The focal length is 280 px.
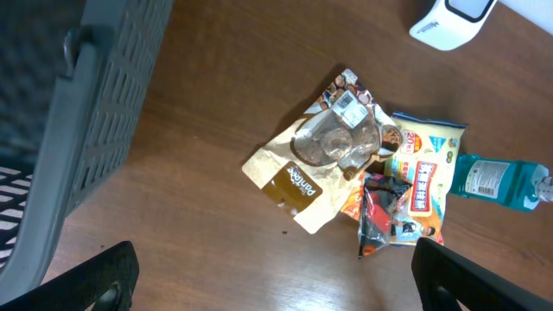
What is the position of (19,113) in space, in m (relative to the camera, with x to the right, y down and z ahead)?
(-0.309, -0.051, 0.331)

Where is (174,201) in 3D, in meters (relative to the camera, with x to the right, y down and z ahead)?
(-0.153, 0.068, 0.415)

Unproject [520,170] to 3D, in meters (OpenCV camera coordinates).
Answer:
(0.356, 0.021, 0.407)

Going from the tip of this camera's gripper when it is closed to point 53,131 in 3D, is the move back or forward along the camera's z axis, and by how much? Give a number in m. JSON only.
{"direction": "forward", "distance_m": 0.042}

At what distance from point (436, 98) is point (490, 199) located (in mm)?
188

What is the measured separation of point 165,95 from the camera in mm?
401

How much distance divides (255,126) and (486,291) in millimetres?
384

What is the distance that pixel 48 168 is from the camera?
139mm

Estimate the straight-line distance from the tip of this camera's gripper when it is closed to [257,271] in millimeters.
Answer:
389

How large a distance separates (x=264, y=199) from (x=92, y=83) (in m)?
0.33

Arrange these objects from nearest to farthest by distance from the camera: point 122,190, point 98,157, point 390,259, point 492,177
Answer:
1. point 98,157
2. point 122,190
3. point 492,177
4. point 390,259

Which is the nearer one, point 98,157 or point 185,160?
point 98,157

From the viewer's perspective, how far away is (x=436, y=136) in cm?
46.5

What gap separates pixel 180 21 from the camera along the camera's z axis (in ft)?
1.30

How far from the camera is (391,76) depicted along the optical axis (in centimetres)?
47.5

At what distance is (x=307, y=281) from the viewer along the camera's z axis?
18.55 inches

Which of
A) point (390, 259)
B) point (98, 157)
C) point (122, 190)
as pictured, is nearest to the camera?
point (98, 157)

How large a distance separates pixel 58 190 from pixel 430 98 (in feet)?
1.75

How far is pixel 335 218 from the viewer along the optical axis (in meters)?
0.47

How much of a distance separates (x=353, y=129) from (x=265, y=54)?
17.7cm

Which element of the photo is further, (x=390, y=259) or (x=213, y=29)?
(x=390, y=259)

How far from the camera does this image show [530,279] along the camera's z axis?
57.8 cm

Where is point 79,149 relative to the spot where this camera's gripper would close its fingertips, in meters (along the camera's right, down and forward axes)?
(-0.102, -0.037, 0.049)

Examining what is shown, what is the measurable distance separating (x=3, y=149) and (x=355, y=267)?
1.732ft

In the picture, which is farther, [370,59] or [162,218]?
[370,59]

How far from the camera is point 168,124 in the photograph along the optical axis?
0.40m

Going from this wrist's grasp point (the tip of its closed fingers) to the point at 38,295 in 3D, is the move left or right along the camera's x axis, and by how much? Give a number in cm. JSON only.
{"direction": "left", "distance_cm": 5.1}
